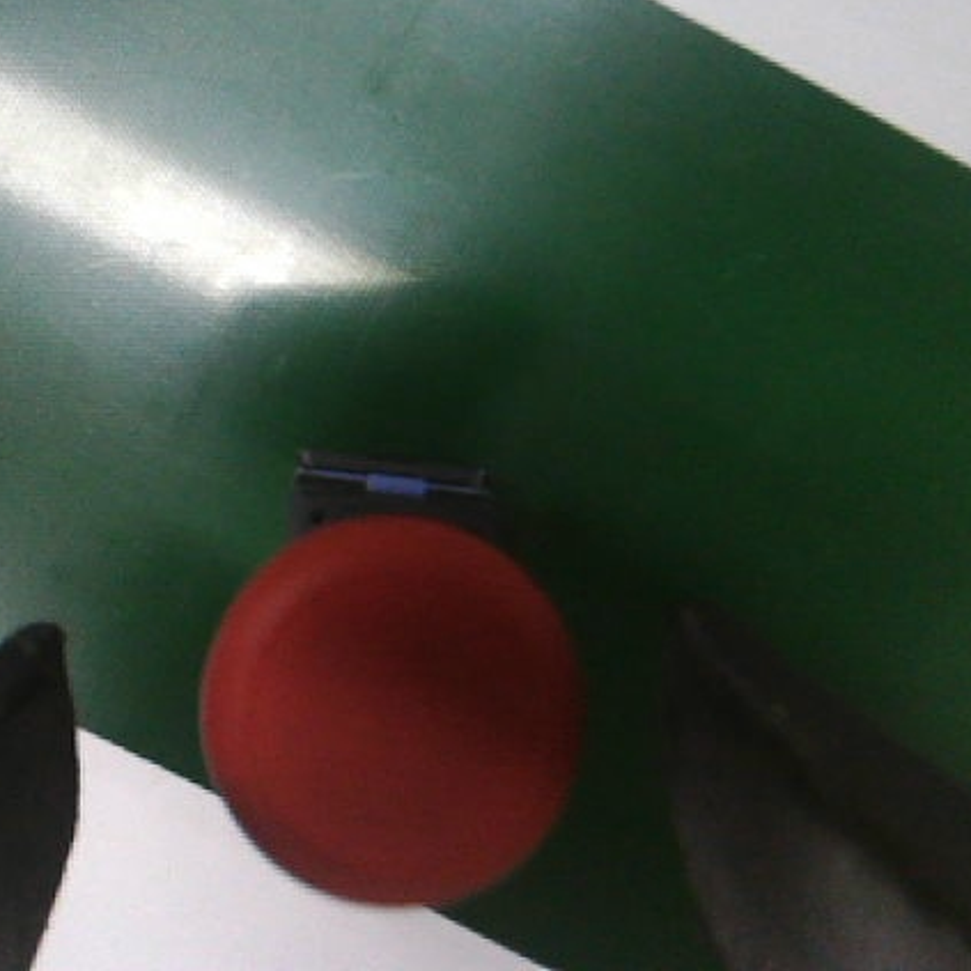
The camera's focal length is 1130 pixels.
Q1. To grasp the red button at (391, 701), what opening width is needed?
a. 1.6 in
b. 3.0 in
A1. a. 1.6 in

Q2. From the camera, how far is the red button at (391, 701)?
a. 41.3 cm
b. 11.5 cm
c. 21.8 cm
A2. b. 11.5 cm

